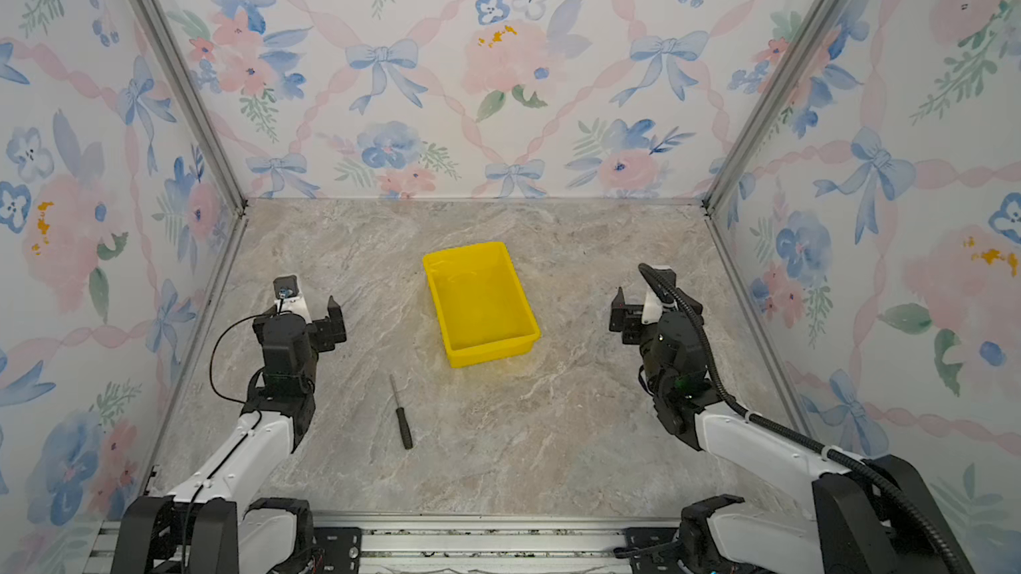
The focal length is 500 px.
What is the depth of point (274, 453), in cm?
57.6
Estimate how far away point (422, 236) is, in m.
1.158
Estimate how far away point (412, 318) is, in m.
1.022
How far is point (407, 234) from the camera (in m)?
1.166
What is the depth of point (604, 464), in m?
0.846
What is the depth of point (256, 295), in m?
1.061
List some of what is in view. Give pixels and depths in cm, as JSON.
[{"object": "yellow plastic bin", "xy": [491, 319], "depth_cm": 100.1}]
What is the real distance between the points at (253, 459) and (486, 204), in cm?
83.1
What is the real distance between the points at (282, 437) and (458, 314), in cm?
49.0
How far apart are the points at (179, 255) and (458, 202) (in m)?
0.627
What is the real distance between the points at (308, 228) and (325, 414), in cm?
45.9
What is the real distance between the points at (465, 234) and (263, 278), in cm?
46.4
